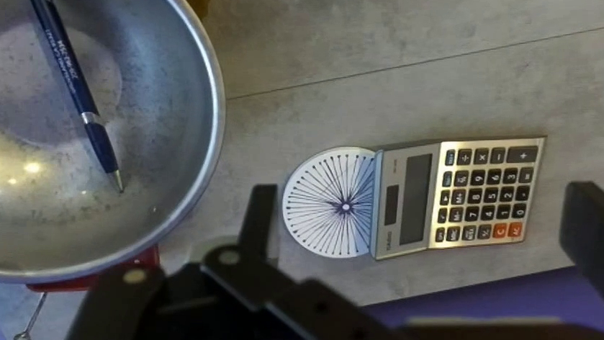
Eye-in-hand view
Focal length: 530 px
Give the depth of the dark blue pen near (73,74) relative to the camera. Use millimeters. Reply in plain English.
The dark blue pen near (73,74) lies at roughly 319 millimetres from the camera.
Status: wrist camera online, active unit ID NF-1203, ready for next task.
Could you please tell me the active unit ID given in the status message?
NF-1203
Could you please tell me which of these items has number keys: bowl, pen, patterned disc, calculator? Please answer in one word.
Calculator
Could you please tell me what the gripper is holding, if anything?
The gripper does not appear to be holding anything.
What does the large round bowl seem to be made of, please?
Shiny silver metal
